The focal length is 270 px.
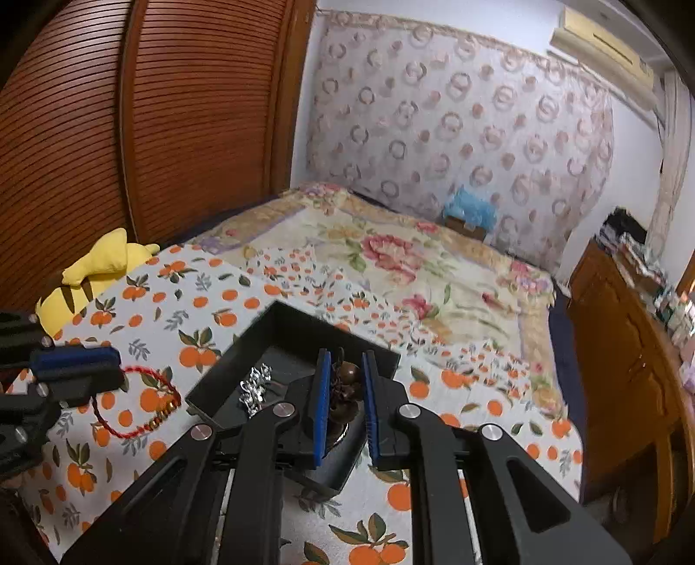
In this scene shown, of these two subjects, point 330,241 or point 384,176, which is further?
point 384,176

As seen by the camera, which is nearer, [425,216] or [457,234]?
[457,234]

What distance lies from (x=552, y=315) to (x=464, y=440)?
1.17m

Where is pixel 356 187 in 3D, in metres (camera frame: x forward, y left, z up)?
(2.047, -0.087, 0.851)

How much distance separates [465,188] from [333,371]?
77.50 inches

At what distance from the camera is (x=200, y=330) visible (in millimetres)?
275

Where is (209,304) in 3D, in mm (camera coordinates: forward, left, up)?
(305, 172, -14)

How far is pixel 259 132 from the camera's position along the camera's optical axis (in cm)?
101.2

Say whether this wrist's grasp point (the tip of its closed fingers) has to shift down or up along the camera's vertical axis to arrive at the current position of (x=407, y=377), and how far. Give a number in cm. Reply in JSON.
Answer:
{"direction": "down", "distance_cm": 5.2}

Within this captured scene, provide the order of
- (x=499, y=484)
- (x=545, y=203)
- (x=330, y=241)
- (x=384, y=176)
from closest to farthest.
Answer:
(x=499, y=484), (x=330, y=241), (x=545, y=203), (x=384, y=176)

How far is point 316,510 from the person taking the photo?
160 mm

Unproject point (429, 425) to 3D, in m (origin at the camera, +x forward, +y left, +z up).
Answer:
(0.071, -0.025, -0.040)

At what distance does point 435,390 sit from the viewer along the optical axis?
0.26 m

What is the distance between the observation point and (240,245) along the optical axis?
0.81 m

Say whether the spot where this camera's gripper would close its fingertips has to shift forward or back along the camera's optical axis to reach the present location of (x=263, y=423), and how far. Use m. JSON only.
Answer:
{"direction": "back", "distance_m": 0.058}

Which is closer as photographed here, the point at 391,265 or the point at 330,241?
the point at 391,265

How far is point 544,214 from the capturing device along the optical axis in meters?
1.45

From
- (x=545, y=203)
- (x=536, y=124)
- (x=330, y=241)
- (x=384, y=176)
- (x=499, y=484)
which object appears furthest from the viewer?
(x=384, y=176)

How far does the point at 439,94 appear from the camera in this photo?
4.521 feet

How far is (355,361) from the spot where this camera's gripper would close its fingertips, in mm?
113

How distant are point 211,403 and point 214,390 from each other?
15 millimetres

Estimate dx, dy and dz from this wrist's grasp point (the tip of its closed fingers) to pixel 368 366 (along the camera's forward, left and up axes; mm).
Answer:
(-20, -8, 6)

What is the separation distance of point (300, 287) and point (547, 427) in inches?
26.44

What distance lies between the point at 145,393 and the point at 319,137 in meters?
2.21

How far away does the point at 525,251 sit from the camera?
1649mm

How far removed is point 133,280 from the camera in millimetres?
312

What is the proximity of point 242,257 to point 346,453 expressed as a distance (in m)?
0.71
